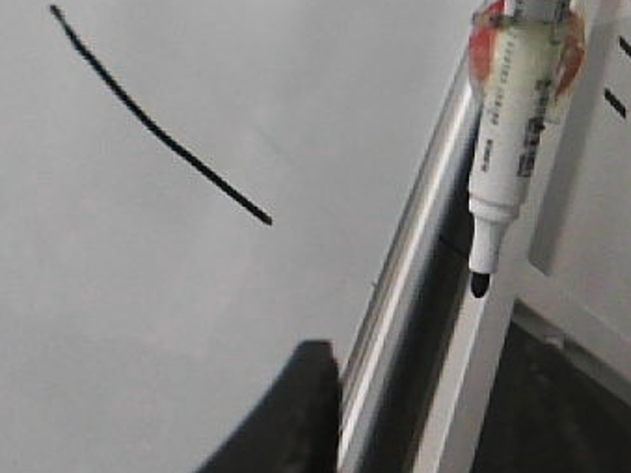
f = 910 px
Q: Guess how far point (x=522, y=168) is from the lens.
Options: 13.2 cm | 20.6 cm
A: 20.6 cm
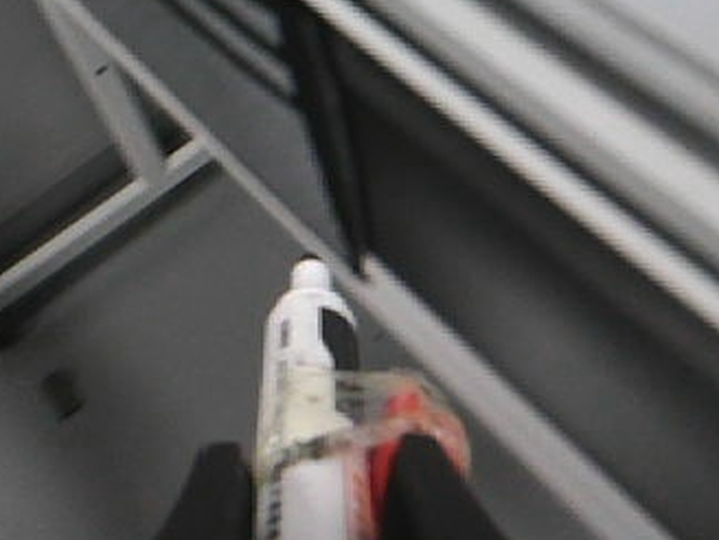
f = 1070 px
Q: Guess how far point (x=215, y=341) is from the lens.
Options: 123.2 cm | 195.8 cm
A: 123.2 cm
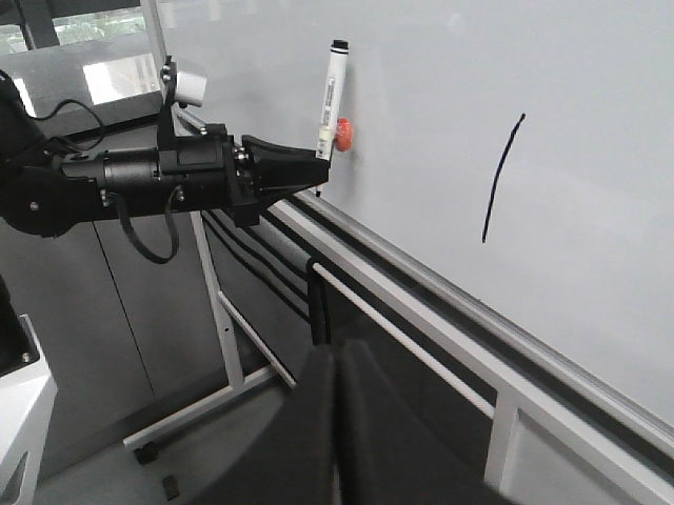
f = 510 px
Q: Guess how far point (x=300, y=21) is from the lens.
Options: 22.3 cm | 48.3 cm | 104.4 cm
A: 48.3 cm
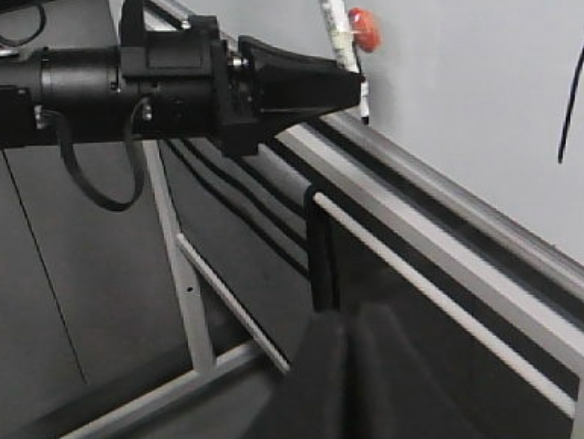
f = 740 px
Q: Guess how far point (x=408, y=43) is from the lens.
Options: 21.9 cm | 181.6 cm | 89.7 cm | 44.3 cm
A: 44.3 cm
